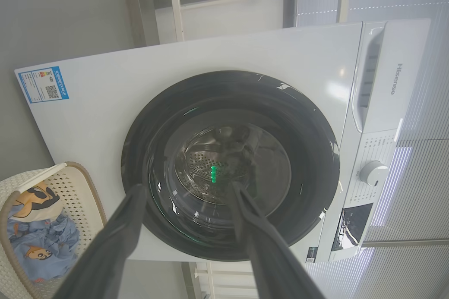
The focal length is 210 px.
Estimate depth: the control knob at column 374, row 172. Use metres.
Approx. 0.456 metres.
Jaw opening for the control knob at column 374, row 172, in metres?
Approx. 0.058 metres.
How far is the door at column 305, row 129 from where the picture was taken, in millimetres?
Approx. 417 millimetres.
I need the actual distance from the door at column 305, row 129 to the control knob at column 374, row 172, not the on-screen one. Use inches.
Approx. 7.9 inches.
